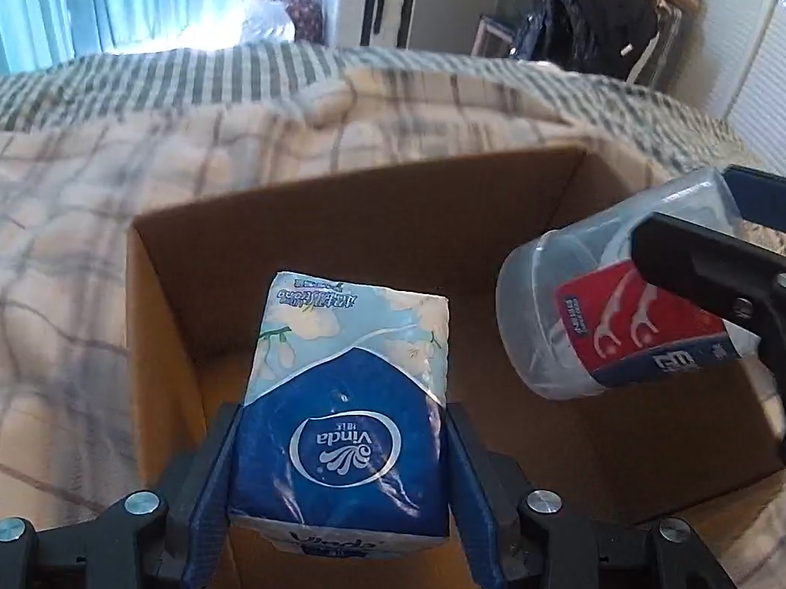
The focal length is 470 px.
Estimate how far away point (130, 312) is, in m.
0.139
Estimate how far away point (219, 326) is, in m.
0.222
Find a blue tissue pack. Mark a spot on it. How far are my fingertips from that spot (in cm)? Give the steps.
Where the fingertips would meet: at (340, 417), depth ≈ 13.1 cm
Blue tissue pack: at (340, 459), depth ≈ 9.9 cm
Forward = object depth − fingertip depth = 9.9 − 13.1 = -3.2 cm
Right of the fingertips ≈ 0.0 cm
Down from the fingertips ≈ 0.1 cm
Total distance = √(forward² + right² + down²) = √((-3.2)² + 0.0² + 0.1²) = 3.2 cm
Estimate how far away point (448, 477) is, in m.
0.098
